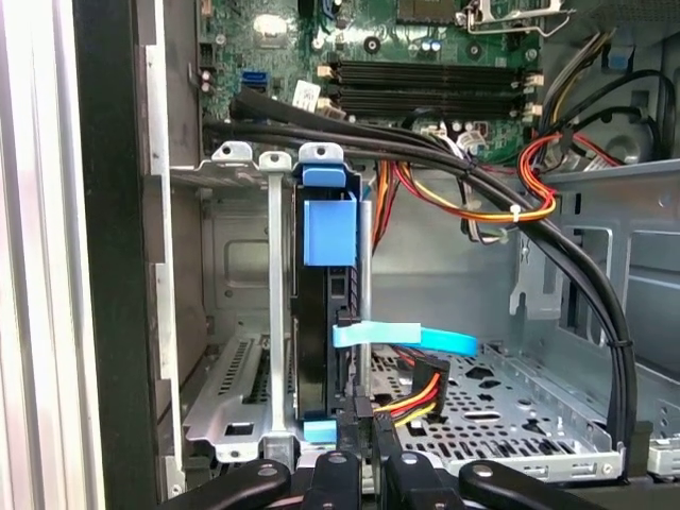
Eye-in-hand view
Say how far the surface at column 561, row 342 is from the metal drive cage near column 278, row 320. (Unit: centimetres) Answer in JSON.
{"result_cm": 21.3}
Estimate how far the surface at column 418, row 256 lies from the red-yellow-black power plug near column 409, row 398 in the physical scene. (Unit: centimetres) Answer in JSON.
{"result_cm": 17.4}
Work out which of the metal drive cage near column 278, row 320 and the surface at column 418, row 256 is closer to the camera. Answer in JSON.
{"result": "metal drive cage near column 278, row 320"}
How far does the camera sit from the disk near column 321, row 320, in centimetres? Answer in JSON.
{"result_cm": 17.7}
How far is the surface at column 614, row 369 from where the picture was taken, in centimetres? Answer in JSON.
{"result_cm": 21.0}
Depth to the red-yellow-black power plug near column 409, row 398, please. (Unit: centimetres) Answer in JSON.
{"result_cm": 17.6}
Measure how much further back the surface at column 284, row 198 is relative to the surface at column 152, row 107. (Unit: centimetres) Answer in JSON.
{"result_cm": 2.8}
